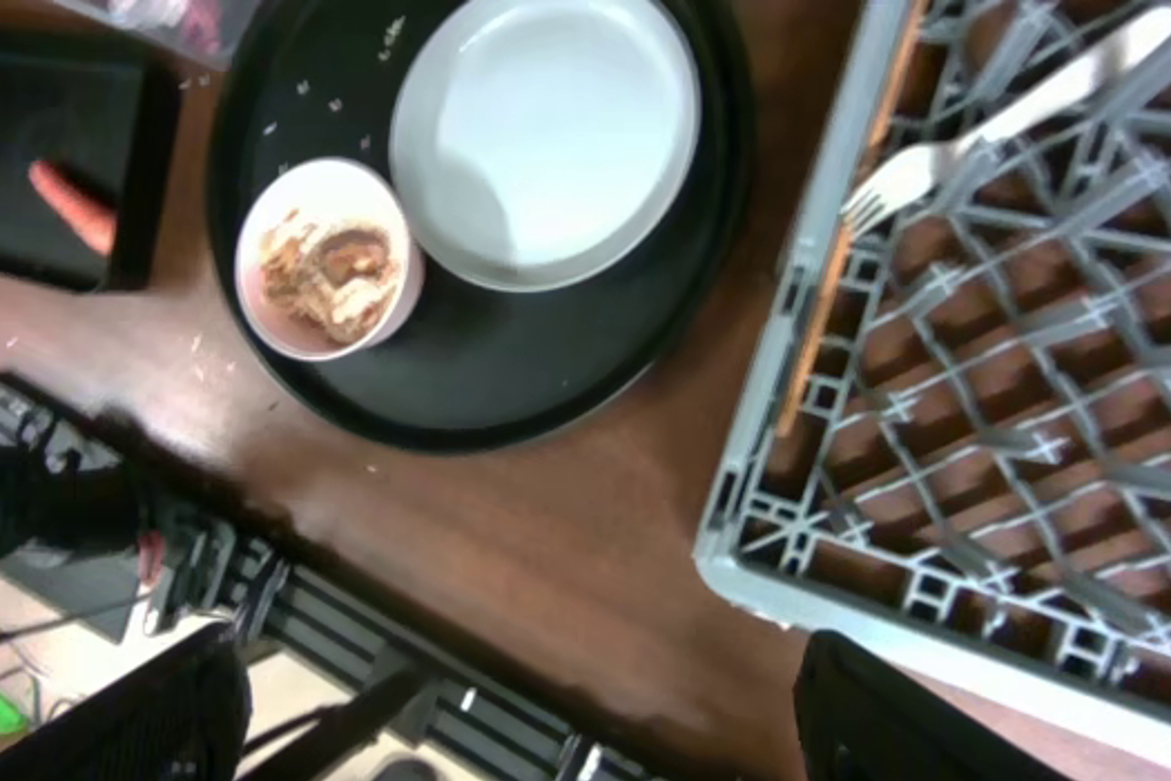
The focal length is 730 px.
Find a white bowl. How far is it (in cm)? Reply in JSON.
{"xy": [331, 193], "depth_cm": 44.9}
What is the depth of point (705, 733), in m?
0.40
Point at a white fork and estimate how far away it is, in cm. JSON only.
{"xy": [915, 168], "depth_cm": 33.7}
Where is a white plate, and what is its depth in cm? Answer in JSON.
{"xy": [549, 99], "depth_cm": 43.5}
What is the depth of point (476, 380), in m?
0.45
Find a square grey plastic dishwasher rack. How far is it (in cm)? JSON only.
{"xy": [975, 521], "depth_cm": 35.6}
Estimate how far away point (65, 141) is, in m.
0.57
